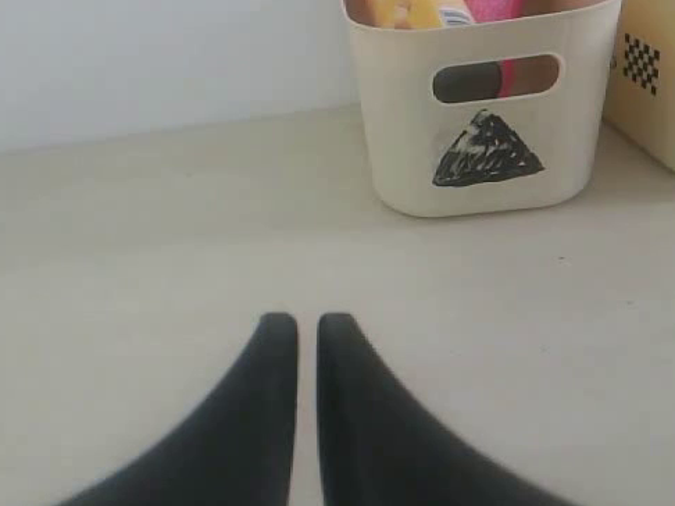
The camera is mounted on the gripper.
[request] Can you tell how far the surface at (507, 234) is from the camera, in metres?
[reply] roughly 0.47 metres
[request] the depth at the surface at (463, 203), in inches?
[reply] roughly 19 inches
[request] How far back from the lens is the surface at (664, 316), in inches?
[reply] roughly 15 inches
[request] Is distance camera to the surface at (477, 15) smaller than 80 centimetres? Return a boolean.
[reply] true
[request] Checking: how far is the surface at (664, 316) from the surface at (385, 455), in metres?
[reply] roughly 0.36 metres
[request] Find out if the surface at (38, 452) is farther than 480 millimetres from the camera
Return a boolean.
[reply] false
